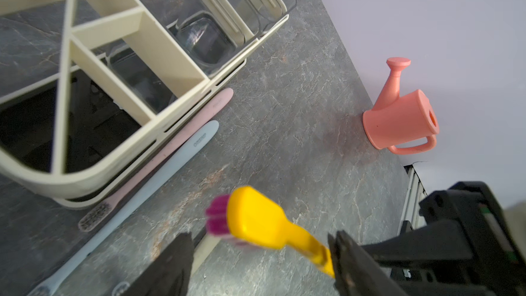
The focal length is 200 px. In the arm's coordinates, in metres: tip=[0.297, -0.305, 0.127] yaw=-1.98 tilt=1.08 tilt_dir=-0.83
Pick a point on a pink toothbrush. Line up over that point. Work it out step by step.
Pink toothbrush: pixel (186, 130)
Spot straight below the gripper: (181, 242)
Gap right in the image ≈ -0.013 m, ignoring height (the point only appears right of the landing spot because of the viewpoint)
Gap up in the image ≈ 0.095 m
Image right, in the arm's axes = (cos(yaw), sin(yaw)) = (cos(-1.98), sin(-1.98)) = (-0.398, -0.917)
Image up, in the arm's axes = (-sin(yaw), cos(yaw)) = (0.917, -0.398)
Move = gap right * image right + gap up * image up = -0.013 * (-0.398, -0.917) + 0.095 * (0.917, -0.398) = (0.092, -0.026) m
Target = tip + move = (0.297, -0.305) + (0.092, -0.026) = (0.389, -0.331) m
Length of the move = sqrt(0.092^2 + (-0.026)^2) = 0.096 m
Lined up already (within 0.02 m)? 0.096 >= 0.02, so no
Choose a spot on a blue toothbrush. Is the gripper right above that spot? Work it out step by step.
Blue toothbrush: pixel (168, 170)
Spot straight below the gripper: (181, 242)
Gap right in the image ≈ -0.022 m
Gap up in the image ≈ 0.054 m
Image right, in the arm's axes = (cos(yaw), sin(yaw)) = (cos(-1.98), sin(-1.98)) = (-0.398, -0.917)
Image up, in the arm's axes = (-sin(yaw), cos(yaw)) = (0.917, -0.398)
Move = gap right * image right + gap up * image up = -0.022 * (-0.398, -0.917) + 0.054 * (0.917, -0.398) = (0.058, -0.001) m
Target = tip + move = (0.297, -0.305) + (0.058, -0.001) = (0.355, -0.306) m
Length of the move = sqrt(0.058^2 + (-0.001)^2) = 0.058 m
Lined up (within 0.02 m)? 0.058 >= 0.02, so no
